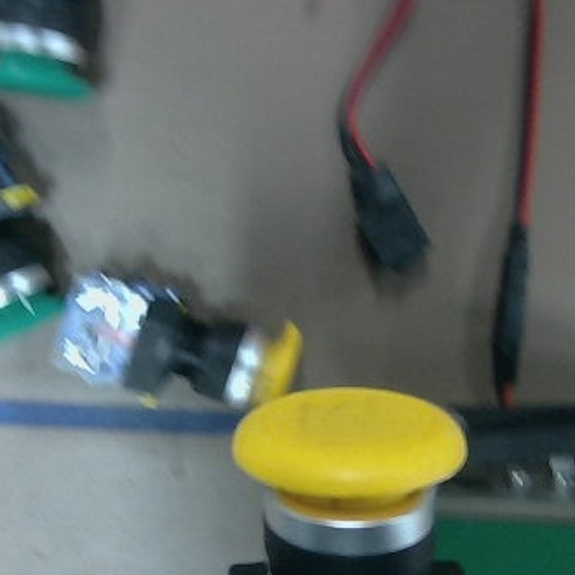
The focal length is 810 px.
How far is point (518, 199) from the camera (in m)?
0.291
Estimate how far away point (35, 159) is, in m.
0.279
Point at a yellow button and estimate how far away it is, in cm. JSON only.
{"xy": [323, 441], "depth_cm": 13.3}
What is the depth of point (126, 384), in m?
0.267
